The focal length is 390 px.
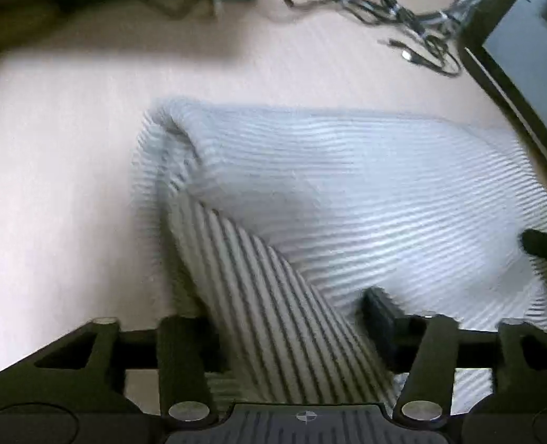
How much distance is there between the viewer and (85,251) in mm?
182

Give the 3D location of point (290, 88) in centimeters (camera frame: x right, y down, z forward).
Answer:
(1.2, -10.5, 29.9)

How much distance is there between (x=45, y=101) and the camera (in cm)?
21.5

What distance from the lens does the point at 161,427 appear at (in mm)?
59

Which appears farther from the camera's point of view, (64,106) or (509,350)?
(64,106)

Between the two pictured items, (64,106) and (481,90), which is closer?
(64,106)

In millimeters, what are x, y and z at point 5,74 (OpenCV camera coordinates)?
(-189, -97, 212)

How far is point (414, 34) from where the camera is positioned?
1.413ft

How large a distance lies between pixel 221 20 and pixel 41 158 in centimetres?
20.5

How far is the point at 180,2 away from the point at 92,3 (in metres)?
0.082

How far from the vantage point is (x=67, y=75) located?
0.757 feet

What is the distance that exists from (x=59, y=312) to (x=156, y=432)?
0.133m

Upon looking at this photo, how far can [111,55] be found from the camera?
0.254 meters

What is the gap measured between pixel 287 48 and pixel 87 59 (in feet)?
0.571

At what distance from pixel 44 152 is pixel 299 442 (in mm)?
212

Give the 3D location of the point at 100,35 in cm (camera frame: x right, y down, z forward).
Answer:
(-13.7, -14.1, 26.0)

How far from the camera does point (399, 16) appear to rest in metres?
0.421

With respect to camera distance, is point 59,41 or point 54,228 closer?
point 54,228

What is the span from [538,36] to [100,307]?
1.688 ft

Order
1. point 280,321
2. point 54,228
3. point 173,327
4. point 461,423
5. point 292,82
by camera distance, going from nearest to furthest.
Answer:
point 461,423
point 173,327
point 280,321
point 54,228
point 292,82

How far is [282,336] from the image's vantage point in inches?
4.65

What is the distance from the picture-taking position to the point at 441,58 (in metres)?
0.428

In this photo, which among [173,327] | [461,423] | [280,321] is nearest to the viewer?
[461,423]
